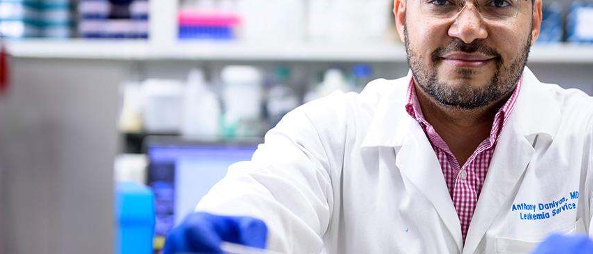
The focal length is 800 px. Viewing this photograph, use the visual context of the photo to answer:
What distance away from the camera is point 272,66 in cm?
366

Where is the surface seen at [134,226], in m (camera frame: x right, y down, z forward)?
(-0.31, 0.19, 1.58)

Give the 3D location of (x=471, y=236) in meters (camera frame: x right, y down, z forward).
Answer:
(0.35, 0.22, 1.57)

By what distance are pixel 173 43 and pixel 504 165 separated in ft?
6.72

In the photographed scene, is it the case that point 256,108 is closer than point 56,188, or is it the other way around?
point 56,188

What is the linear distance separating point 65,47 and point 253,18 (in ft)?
2.71

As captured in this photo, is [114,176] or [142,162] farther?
[142,162]

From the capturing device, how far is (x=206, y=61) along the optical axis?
3684 mm

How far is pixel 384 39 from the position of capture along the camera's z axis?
10.8 ft

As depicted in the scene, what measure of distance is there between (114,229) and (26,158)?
110mm

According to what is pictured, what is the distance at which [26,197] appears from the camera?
0.78 meters

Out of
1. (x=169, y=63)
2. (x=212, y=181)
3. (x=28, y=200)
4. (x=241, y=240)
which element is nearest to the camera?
(x=28, y=200)

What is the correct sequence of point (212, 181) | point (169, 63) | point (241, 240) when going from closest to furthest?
point (241, 240)
point (212, 181)
point (169, 63)

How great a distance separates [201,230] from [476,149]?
2.73 feet

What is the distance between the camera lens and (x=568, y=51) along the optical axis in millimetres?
3178

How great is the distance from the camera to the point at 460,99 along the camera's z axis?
1.63 metres

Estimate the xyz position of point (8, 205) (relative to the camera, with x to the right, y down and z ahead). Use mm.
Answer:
(-274, 75, 781)

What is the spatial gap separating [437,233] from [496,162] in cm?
20

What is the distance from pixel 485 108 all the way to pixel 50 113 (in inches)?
42.8

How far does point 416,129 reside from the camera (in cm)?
170

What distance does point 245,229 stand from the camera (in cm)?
114

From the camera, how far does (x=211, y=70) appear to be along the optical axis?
3699mm
